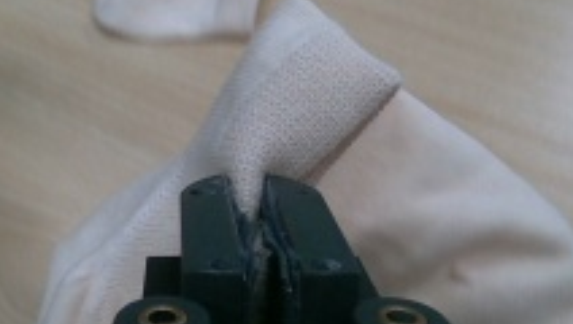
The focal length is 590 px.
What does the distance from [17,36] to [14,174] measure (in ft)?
0.24

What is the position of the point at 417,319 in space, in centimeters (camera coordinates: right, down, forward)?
(1.5, 1.9, 7.0)

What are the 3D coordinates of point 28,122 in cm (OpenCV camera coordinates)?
(-9.4, -1.5, 20.5)

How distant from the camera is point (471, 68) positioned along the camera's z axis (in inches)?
8.94

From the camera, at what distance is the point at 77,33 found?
23.5 cm

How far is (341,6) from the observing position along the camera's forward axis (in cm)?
24.8

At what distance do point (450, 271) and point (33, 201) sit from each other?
0.13 m

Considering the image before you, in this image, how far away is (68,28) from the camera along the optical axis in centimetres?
23.8

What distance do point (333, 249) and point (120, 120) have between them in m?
0.15

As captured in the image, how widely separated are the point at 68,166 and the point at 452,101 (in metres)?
0.14

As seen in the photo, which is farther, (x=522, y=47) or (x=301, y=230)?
(x=522, y=47)

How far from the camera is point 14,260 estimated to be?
170 mm

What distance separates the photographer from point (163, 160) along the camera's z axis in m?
0.20

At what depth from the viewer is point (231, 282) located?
73 mm

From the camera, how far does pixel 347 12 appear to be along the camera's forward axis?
0.25 m

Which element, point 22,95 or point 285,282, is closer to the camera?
point 285,282
